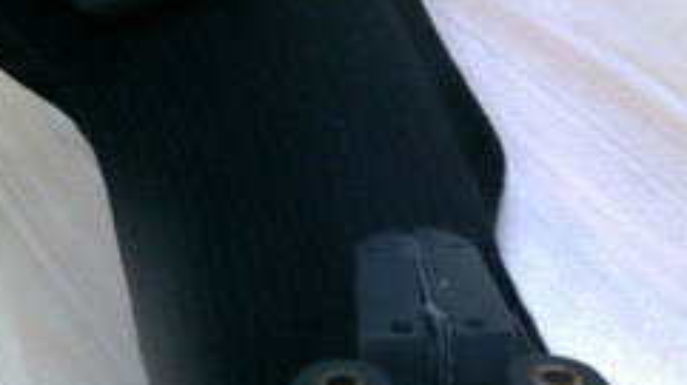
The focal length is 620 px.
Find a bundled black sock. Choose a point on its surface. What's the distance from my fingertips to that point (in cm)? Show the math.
Where the fingertips would meet: at (404, 280), depth: about 11.2 cm
Bundled black sock: at (269, 106), depth: about 11.7 cm
Forward = object depth - fingertip depth = 11.7 - 11.2 = 0.5 cm
Right of the fingertips: about -2.5 cm
Down from the fingertips: about -3.2 cm
Straight-line distance = sqrt(forward^2 + right^2 + down^2) = sqrt(0.5^2 + (-2.5)^2 + (-3.2)^2) = 4.1 cm
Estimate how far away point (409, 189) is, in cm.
10.7
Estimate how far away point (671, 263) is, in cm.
13.6
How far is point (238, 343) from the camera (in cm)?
9.9
